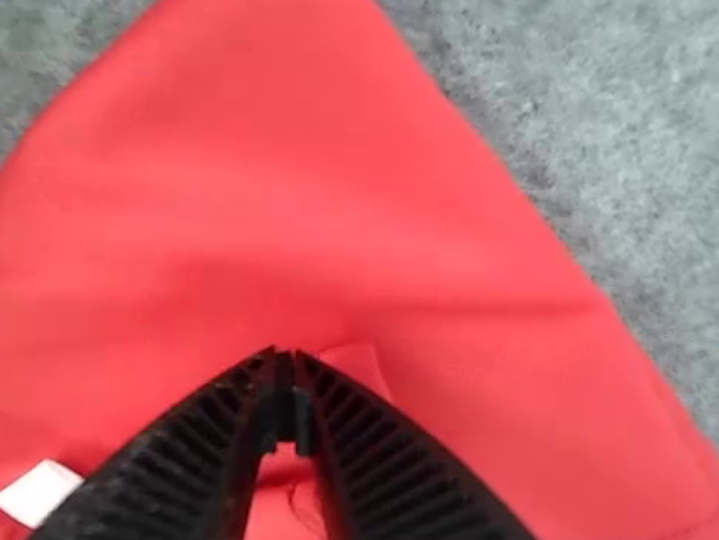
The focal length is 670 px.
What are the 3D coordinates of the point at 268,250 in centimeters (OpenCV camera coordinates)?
(-1.9, -0.4, 14.3)

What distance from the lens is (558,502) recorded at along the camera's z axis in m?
0.170

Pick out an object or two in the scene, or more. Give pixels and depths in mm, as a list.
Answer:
- folded red fabric shirt (314,198): 138 mm

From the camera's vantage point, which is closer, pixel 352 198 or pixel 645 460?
pixel 352 198

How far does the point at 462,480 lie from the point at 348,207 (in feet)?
0.206

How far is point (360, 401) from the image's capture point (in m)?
0.118

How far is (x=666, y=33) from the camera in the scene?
5.29 inches

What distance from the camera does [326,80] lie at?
0.425ft

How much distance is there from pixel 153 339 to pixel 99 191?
36mm

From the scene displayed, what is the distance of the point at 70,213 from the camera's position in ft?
0.455

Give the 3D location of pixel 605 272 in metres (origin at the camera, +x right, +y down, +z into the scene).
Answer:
(0.056, 0.001, 0.156)

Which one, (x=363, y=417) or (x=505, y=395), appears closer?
(x=363, y=417)

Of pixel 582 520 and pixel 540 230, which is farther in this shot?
pixel 582 520

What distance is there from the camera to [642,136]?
0.143 m

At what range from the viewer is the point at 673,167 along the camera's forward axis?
0.146m

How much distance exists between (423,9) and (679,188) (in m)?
0.067

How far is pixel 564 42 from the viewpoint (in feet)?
0.443
